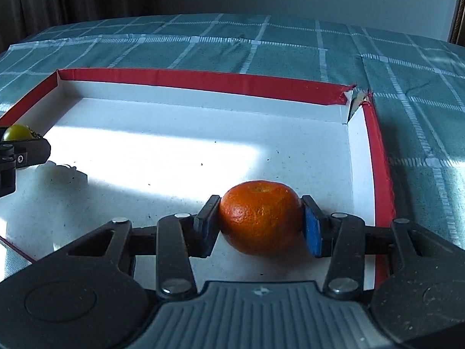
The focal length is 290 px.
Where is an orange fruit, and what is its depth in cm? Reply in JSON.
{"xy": [260, 214], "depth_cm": 11.6}
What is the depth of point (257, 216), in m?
0.115
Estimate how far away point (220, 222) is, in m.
0.122
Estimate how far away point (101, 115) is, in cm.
24.3
